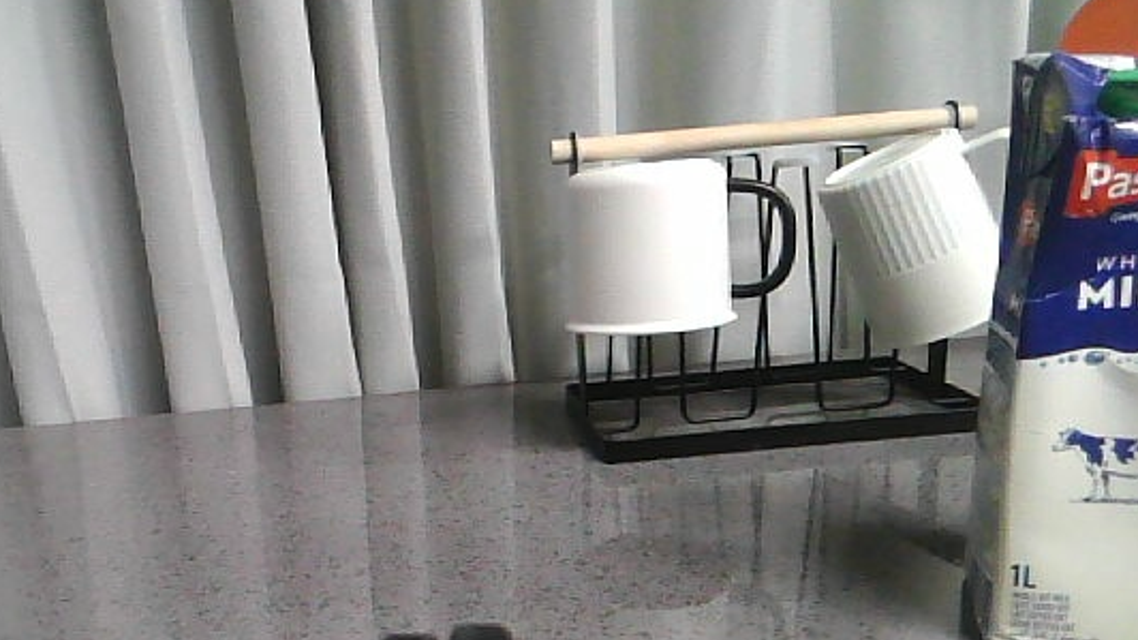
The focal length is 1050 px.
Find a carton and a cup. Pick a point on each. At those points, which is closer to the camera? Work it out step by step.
Carton: pixel (1057, 559), depth: about 36.7 cm
Cup: pixel (649, 272), depth: about 55.2 cm
Depths: 36.7 < 55.2
Closer to the camera: carton
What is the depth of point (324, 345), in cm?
77.3
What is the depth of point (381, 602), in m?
0.455
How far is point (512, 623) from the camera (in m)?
0.428
